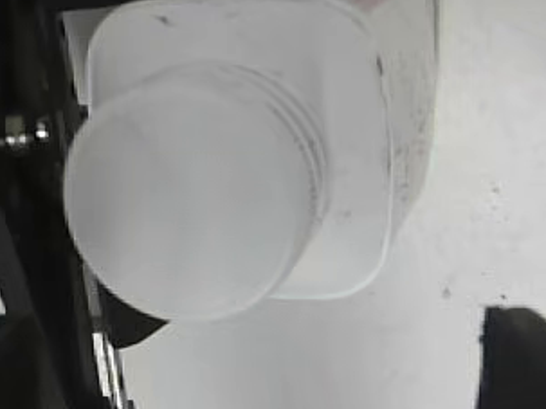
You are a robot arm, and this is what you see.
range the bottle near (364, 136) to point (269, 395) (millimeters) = 172
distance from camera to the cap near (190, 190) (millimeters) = 143
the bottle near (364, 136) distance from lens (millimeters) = 161
